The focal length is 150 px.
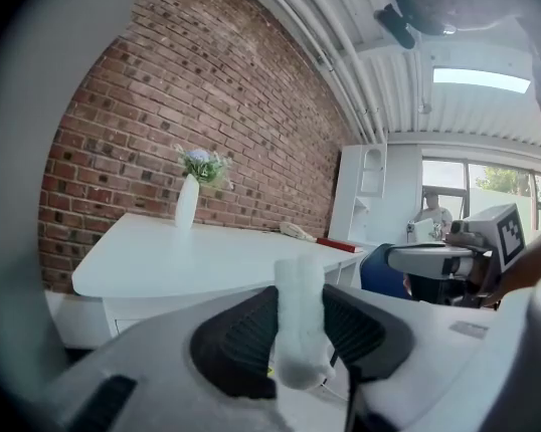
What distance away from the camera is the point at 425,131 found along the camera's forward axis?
1650mm

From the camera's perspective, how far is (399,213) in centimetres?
200.5

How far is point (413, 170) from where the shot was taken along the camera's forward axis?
1889mm

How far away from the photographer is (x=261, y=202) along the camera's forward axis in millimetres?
1027

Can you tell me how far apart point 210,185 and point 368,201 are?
7.160ft

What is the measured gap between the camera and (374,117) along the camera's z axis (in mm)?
1574

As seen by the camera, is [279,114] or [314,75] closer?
[279,114]

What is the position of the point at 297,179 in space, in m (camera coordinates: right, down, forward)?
(0.221, -0.312, 1.248)

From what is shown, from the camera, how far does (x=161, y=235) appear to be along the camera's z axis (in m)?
0.410

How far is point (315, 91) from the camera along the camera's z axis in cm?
124.6

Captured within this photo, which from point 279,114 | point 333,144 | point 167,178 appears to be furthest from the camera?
point 333,144

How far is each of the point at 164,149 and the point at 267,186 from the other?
649 millimetres

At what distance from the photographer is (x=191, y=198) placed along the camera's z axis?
1.819ft

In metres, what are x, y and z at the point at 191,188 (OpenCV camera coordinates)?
(-0.297, -0.102, 0.547)

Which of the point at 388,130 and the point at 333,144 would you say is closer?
the point at 333,144

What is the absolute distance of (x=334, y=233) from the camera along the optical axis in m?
1.612

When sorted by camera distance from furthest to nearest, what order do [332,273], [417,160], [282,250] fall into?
[417,160] > [332,273] > [282,250]

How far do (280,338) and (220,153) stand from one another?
855 mm

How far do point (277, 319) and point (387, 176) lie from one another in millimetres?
3068

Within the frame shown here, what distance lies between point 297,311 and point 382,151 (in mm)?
1877

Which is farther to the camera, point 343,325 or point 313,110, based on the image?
point 313,110

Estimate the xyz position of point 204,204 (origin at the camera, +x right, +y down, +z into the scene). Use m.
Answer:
(-0.342, -0.059, 0.774)

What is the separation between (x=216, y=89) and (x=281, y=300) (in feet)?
3.254
